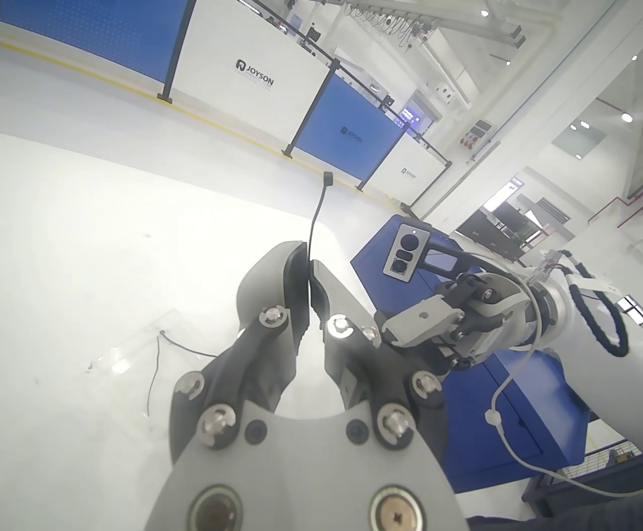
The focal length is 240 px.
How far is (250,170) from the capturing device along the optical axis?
2.40 meters

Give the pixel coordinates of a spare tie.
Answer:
(154, 372)

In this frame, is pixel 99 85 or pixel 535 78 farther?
pixel 535 78

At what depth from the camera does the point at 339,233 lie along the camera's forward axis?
2.52 meters

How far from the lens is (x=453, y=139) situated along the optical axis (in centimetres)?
420.2

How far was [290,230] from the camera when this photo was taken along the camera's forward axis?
2.034 ft

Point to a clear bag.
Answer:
(126,347)

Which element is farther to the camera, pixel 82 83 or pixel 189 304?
pixel 82 83

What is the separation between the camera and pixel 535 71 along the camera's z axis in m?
3.31

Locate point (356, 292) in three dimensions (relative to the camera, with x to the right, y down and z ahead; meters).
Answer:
(0.108, 0.067, 0.588)

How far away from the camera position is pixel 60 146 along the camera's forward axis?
4.200ft

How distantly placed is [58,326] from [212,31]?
118.99 inches

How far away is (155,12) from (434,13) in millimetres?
4391

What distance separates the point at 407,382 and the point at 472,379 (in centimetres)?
54.2

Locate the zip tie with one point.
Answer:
(315, 216)

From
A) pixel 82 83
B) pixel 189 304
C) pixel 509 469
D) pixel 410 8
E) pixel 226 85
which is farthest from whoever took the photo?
pixel 410 8

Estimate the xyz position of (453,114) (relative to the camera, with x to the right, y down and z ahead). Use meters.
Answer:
(2.525, -2.687, 4.119)

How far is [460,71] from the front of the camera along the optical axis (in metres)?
4.00

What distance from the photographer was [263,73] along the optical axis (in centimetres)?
250.4

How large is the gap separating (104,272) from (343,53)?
5039mm
